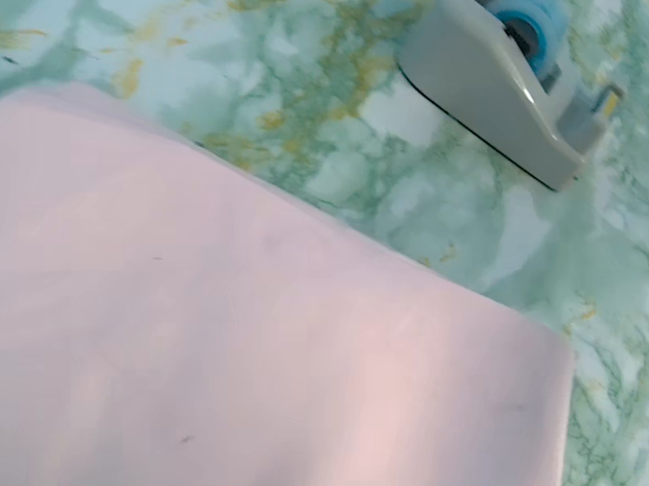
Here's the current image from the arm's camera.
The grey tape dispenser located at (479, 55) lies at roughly 0.28 metres from the camera.
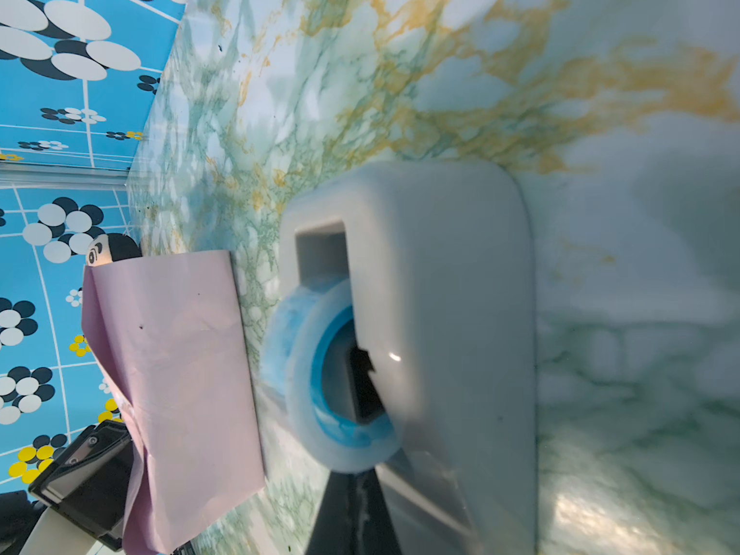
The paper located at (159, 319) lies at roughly 0.22 metres from the camera.
